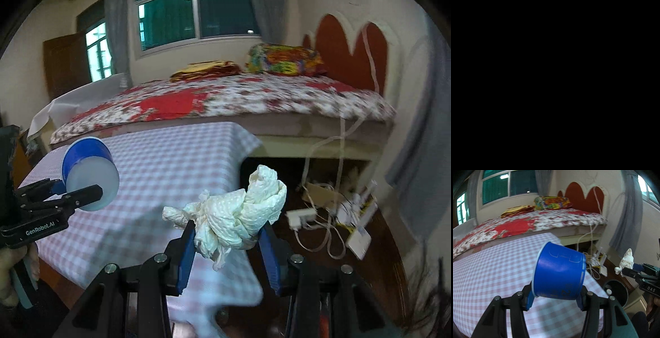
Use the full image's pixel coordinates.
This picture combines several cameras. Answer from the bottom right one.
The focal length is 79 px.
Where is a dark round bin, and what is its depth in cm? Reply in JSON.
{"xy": [616, 292], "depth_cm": 44.7}
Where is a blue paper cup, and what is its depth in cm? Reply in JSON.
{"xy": [559, 273], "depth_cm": 8.0}
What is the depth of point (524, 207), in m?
0.881
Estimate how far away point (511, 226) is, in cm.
46.6
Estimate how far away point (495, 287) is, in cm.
20.3
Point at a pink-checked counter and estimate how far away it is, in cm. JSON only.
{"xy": [492, 267], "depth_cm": 27.4}
